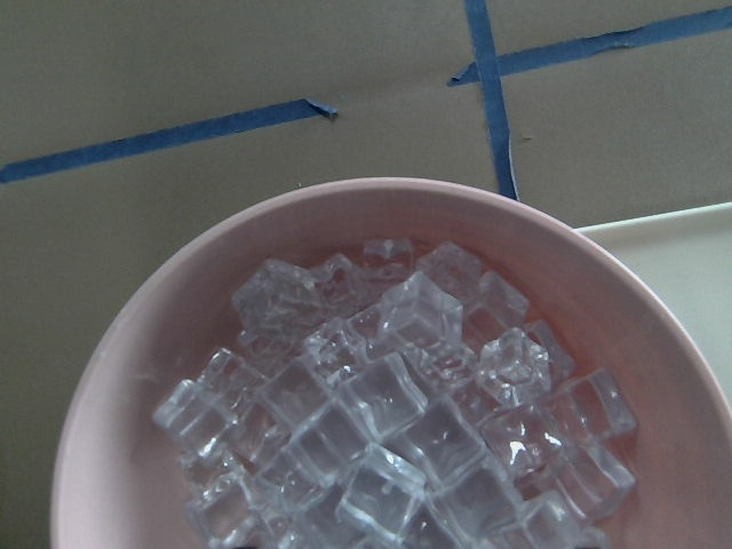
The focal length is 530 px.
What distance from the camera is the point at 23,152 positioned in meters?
0.286

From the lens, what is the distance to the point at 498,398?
18.9cm

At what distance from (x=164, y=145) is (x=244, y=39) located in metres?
0.069

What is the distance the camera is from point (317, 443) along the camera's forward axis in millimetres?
195

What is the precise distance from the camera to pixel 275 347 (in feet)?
0.656

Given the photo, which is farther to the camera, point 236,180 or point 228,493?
point 236,180

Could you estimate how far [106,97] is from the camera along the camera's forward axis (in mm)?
281

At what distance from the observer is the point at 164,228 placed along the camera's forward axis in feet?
0.895

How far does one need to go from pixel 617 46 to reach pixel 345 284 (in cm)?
17.6

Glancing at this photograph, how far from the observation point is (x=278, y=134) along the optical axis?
0.268 m

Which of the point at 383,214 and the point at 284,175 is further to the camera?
the point at 284,175

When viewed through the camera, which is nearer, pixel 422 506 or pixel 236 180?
pixel 422 506

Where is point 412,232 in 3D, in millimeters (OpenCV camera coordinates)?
(16, -14, 187)

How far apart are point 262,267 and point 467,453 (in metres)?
0.100

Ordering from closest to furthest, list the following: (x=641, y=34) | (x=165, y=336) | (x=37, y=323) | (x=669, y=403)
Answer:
(x=669, y=403) < (x=165, y=336) < (x=641, y=34) < (x=37, y=323)

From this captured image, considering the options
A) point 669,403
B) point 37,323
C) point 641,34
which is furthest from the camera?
point 37,323

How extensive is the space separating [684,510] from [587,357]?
0.180 ft

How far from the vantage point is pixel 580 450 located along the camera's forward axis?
18.7 cm

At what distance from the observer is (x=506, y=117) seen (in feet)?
0.834

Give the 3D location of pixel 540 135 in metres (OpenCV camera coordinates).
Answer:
(0.082, -0.065, 0.252)

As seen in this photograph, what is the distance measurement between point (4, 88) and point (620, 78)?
322 mm

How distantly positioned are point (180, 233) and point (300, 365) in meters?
0.116

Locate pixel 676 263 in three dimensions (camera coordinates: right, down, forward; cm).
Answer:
(13.9, -0.4, 23.7)
